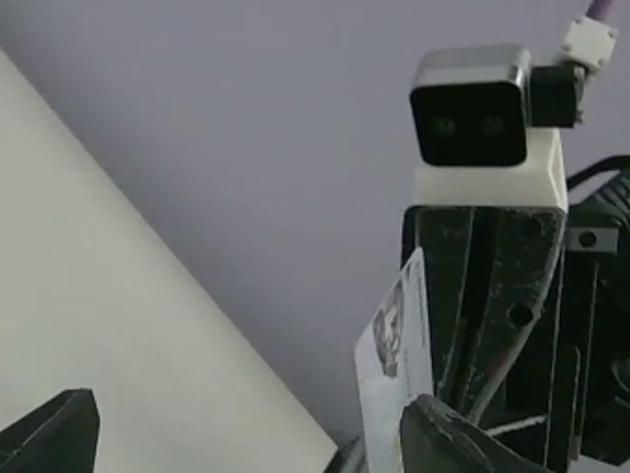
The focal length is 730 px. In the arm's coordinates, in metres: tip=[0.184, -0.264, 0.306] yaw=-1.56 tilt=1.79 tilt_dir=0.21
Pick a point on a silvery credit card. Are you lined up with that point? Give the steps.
Silvery credit card: pixel (391, 355)
Going straight down, the gripper lands: below the image
Gap right in the image ≈ 0.031 m
Gap up in the image ≈ 0.030 m
Image right, in the arm's axes = (cos(yaw), sin(yaw)) = (cos(-1.56), sin(-1.56)) = (0.011, -1.000)
Image up, in the arm's axes = (-sin(yaw), cos(yaw)) = (1.000, 0.011)
Move = gap right * image right + gap up * image up = 0.031 * (0.011, -1.000) + 0.030 * (1.000, 0.011) = (0.030, -0.031) m
Target = tip + move = (0.184, -0.264) + (0.030, -0.031) = (0.214, -0.295) m
Distance to move = sqrt(0.030^2 + (-0.031)^2) = 0.043 m
Lined up (within 0.02 m)? 0.043 >= 0.02, so no
